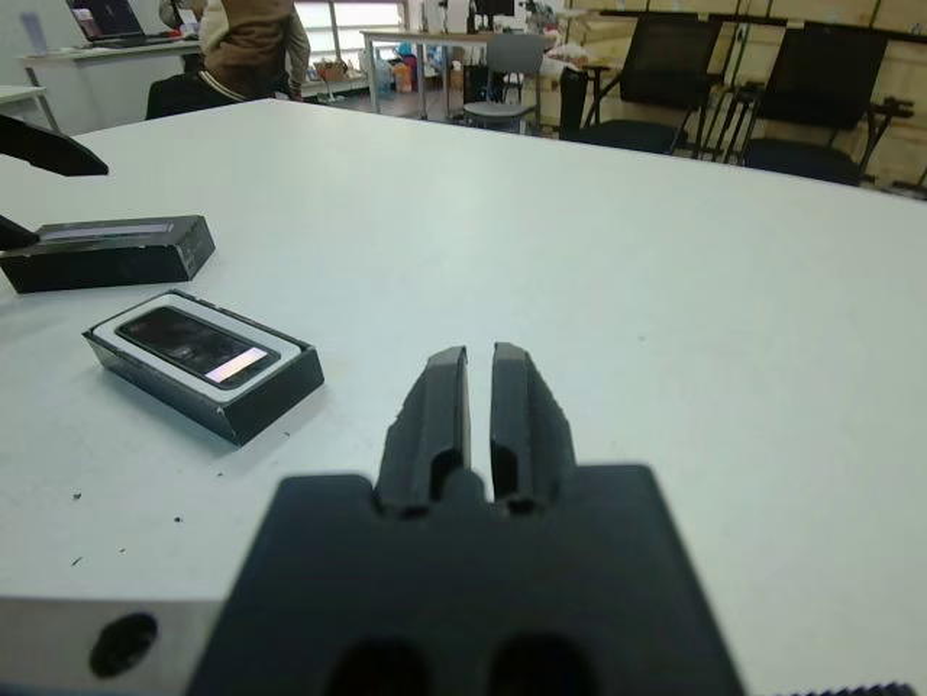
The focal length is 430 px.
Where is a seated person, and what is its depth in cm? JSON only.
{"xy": [255, 38], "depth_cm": 185.0}
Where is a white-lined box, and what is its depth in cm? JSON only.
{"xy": [270, 399], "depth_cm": 18.8}
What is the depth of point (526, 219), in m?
0.417
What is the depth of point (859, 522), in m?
0.163
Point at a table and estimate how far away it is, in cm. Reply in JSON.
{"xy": [695, 263], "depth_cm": 35.3}
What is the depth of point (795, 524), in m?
0.162
